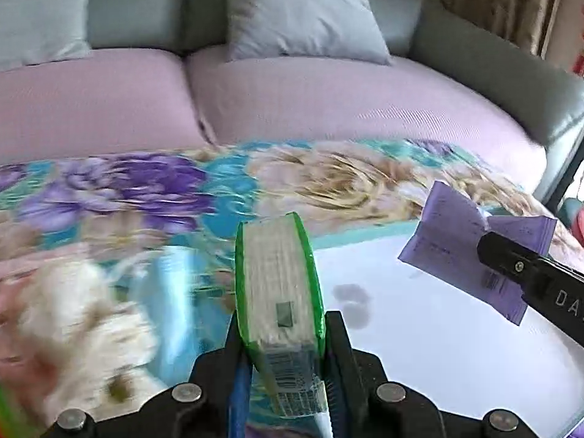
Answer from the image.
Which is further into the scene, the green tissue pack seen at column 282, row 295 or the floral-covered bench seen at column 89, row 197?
the floral-covered bench
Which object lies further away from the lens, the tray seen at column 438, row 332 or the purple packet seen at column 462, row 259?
the tray
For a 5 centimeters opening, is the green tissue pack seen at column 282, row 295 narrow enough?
yes
